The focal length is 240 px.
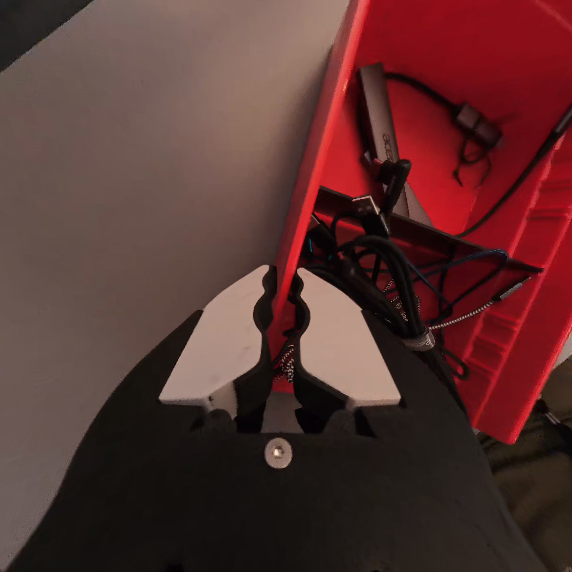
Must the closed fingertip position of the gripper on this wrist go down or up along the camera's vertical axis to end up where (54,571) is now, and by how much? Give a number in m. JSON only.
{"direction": "down", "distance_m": 0.053}

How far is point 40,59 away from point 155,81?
0.07 meters

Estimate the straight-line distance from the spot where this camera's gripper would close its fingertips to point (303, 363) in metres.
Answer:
0.08

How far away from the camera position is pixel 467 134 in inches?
8.82

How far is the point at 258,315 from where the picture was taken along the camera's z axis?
94mm

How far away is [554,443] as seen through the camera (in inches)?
13.15

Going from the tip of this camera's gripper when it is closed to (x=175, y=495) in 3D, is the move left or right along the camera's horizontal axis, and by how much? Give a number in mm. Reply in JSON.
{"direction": "left", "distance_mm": 20}

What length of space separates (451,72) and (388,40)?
0.06 m

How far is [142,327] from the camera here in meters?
0.21

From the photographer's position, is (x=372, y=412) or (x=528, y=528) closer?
(x=372, y=412)

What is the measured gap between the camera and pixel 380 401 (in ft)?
0.21

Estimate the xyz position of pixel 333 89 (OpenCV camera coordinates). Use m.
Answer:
(0.023, -0.095, 0.115)

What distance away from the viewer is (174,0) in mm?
168

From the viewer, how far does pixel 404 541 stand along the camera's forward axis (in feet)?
0.13

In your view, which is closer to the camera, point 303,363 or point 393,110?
point 303,363

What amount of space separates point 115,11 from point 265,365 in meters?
0.25

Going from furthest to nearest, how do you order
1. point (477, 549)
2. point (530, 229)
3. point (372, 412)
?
point (530, 229) > point (372, 412) > point (477, 549)

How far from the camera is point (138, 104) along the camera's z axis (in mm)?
176

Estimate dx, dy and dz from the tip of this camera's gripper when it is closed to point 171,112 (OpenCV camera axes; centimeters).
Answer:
(-8.6, -12.2, 3.7)

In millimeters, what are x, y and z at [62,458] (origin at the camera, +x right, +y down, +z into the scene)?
(-206, 158, 221)

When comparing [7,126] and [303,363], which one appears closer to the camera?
[303,363]

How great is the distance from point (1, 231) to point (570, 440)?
660mm

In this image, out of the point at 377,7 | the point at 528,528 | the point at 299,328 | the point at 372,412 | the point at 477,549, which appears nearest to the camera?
the point at 477,549

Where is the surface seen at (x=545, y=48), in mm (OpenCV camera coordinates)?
(171, -156, 158)

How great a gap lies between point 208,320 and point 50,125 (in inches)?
7.92

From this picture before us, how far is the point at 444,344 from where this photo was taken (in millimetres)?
245

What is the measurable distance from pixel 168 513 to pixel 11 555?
0.38 meters
